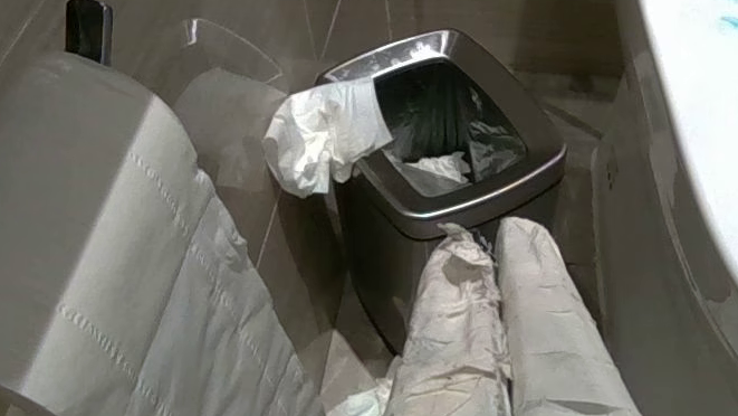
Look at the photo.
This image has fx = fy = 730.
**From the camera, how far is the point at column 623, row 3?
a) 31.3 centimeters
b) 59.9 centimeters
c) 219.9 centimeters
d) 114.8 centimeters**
b

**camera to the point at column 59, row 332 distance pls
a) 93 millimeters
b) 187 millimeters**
b

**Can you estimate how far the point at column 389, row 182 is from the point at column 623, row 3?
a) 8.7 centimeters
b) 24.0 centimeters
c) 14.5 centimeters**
b

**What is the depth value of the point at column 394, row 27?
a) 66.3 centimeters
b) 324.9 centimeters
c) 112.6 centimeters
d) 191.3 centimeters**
c

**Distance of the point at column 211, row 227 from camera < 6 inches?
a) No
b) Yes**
a

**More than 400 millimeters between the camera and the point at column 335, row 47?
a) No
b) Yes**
b

